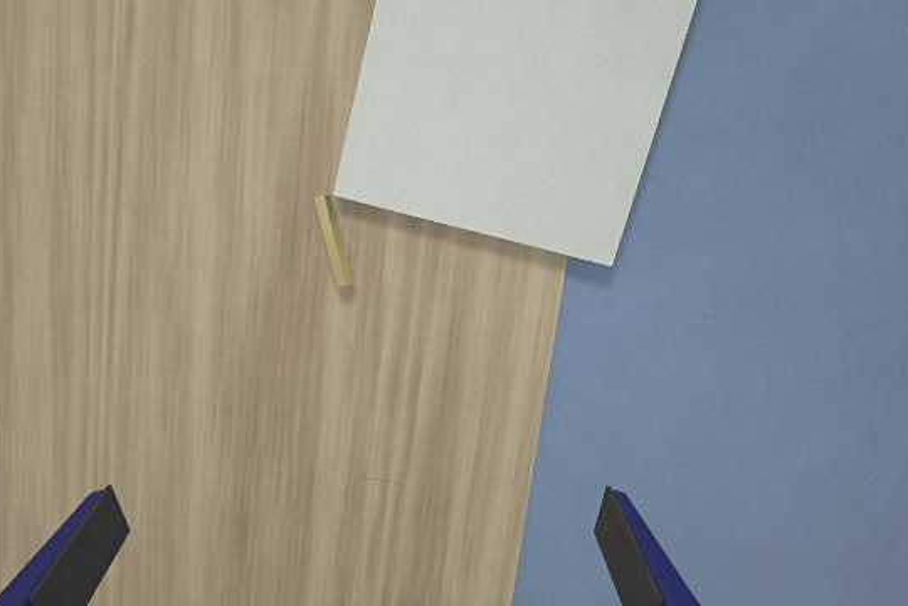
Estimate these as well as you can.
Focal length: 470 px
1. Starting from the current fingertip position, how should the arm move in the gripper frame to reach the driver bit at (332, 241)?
left 17 millimetres, up 24 millimetres, forward 89 millimetres
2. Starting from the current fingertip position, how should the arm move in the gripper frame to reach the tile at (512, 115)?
right 43 millimetres, up 64 millimetres, forward 98 millimetres
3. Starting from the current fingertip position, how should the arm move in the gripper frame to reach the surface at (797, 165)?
right 136 millimetres, up 49 millimetres, forward 92 millimetres
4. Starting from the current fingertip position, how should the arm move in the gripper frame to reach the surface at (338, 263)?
left 15 millimetres, up 17 millimetres, forward 86 millimetres
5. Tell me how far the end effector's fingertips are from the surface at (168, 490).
131 millimetres
